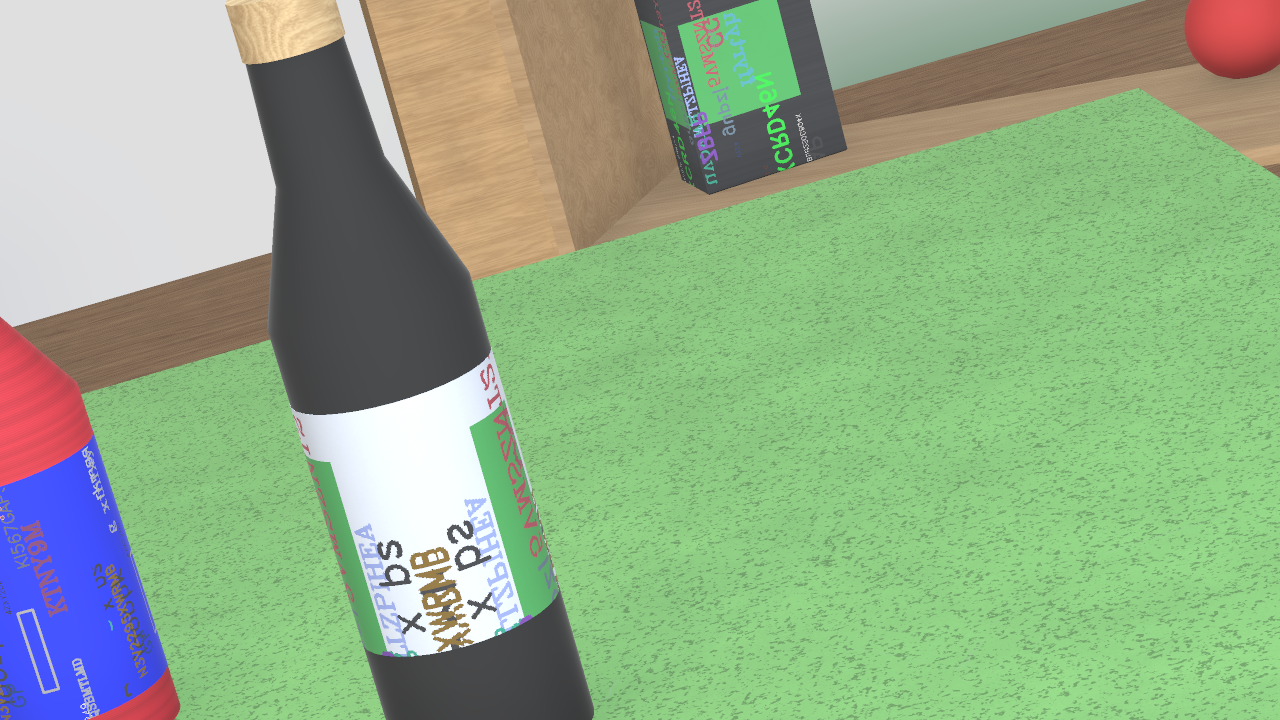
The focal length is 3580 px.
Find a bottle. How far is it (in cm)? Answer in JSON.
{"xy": [399, 402], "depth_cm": 100.0}
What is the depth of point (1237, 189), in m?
1.41
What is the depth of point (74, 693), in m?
1.12
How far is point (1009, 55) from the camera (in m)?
5.23
